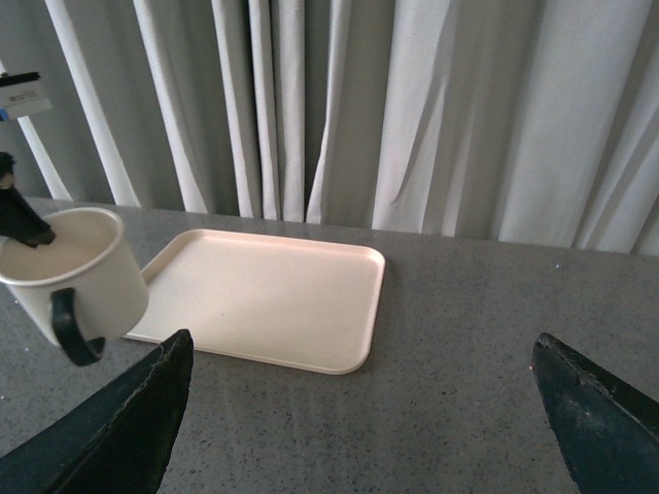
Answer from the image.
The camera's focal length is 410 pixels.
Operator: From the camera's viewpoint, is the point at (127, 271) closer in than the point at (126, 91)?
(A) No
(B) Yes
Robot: B
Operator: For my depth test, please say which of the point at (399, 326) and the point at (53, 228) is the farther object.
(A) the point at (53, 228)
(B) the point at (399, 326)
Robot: B
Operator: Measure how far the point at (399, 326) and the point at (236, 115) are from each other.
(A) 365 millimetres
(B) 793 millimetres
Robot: A
